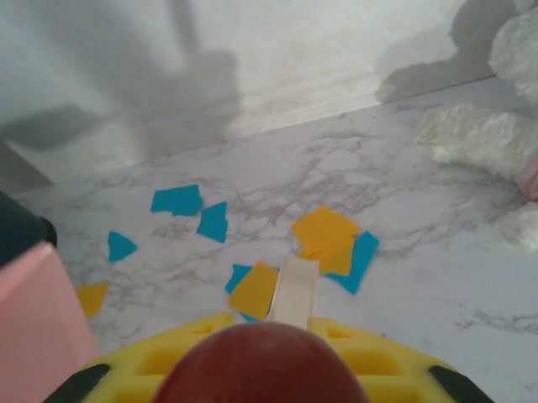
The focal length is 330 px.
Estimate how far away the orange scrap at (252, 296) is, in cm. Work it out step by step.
Physical span ≈ 6.1 cm
Opposite edges: (243, 314), (268, 265)
Apparent span = √((268 − 243)² + (314 − 265)²) = 55 px
Depth = focal length × physical span ÷ apparent span = 330 × 6.1 ÷ 55 = 36.6 cm
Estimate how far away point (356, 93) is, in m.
0.497
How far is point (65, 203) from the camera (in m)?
0.585
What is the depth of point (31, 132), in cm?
53.5
